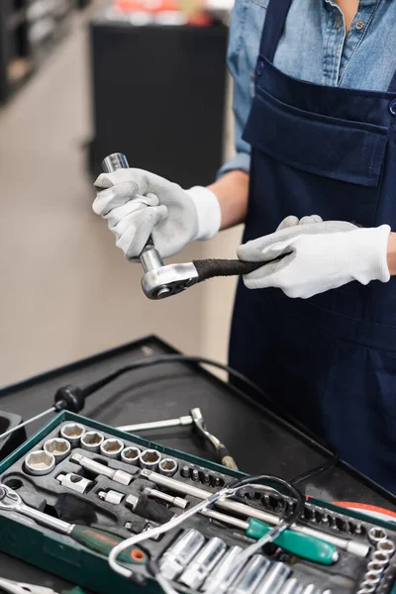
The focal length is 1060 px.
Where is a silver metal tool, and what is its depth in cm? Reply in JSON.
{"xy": [254, 513], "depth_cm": 118.3}
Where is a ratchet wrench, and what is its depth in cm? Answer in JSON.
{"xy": [175, 273], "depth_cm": 125.1}
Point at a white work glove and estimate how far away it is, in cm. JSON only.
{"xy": [317, 256], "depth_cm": 133.6}
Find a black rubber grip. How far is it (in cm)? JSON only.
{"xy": [223, 267], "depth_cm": 129.9}
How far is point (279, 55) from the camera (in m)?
1.50
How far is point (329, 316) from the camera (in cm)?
147.2
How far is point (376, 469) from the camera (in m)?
1.50
